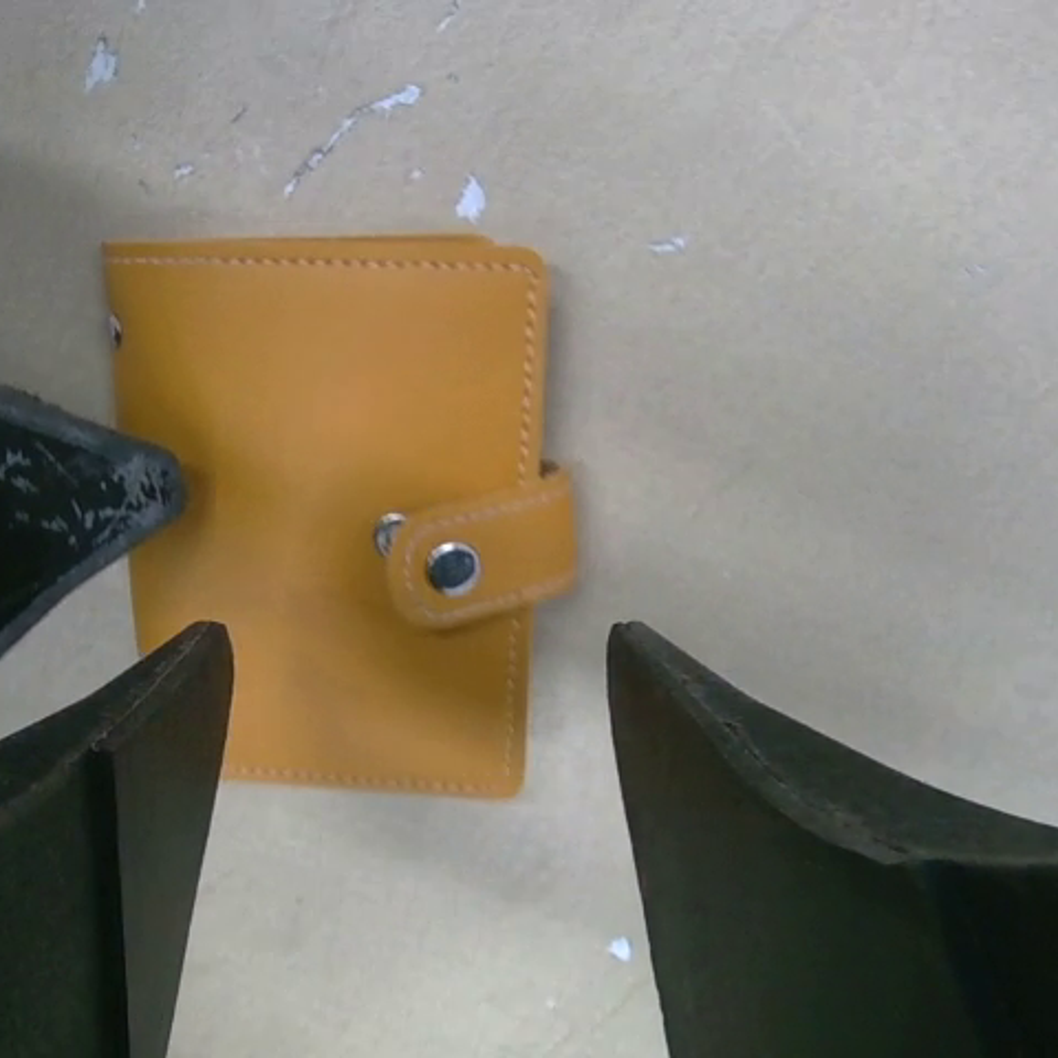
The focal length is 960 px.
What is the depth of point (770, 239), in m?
0.173
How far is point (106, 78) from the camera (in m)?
0.172
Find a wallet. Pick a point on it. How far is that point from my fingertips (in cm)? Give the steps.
Where the fingertips would meet: at (417, 643), depth ≈ 15.0 cm
Wallet: at (322, 439), depth ≈ 17.3 cm
Ahead = object depth − fingertip depth = 17.3 − 15.0 = 2.3 cm
Right of the fingertips ≈ -1.7 cm
Down from the fingertips ≈ -3.4 cm
Straight-line distance = √(ahead² + right² + down²) = √(2.3² + (-1.7)² + (-3.4)²) = 4.4 cm
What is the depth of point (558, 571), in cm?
17.4
